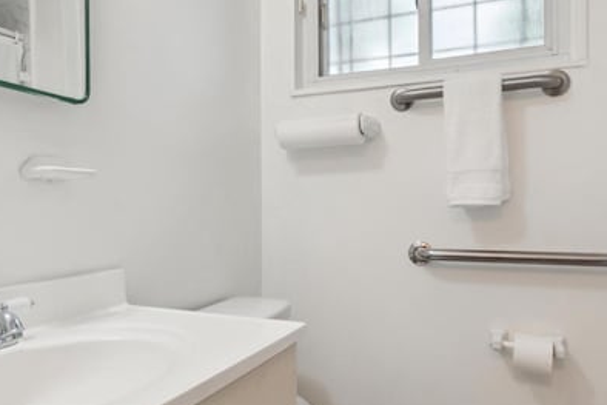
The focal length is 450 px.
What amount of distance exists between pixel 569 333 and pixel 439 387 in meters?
0.43

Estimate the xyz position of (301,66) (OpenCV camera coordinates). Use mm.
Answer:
(-5, -499, 1718)

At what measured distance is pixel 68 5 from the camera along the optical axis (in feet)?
3.23

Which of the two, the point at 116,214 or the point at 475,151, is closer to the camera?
the point at 116,214

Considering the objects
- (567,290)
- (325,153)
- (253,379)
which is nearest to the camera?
(253,379)

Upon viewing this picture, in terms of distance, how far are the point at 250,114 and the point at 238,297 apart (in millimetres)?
650

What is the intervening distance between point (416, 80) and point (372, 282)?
0.68 metres

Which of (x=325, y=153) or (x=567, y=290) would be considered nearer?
(x=567, y=290)

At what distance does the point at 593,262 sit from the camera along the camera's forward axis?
48.0 inches

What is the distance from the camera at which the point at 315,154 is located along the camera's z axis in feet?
5.31

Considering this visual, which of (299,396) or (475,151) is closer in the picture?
(475,151)

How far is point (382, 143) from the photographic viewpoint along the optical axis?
1.52 meters

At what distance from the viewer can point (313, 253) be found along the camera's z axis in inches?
63.9

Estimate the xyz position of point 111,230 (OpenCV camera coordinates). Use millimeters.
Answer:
(-441, 67, 1069)

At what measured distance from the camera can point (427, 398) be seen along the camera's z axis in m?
1.44

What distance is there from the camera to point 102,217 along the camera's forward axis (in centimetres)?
105

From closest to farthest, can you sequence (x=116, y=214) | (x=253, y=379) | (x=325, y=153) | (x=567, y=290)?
(x=253, y=379), (x=116, y=214), (x=567, y=290), (x=325, y=153)

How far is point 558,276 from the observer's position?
1295 mm

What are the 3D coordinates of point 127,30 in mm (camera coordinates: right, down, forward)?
(-427, -417, 1153)

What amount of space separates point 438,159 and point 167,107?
32.6 inches

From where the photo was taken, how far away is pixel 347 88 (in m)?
1.59

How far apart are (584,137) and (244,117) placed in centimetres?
107

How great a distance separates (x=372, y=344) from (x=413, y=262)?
32 centimetres
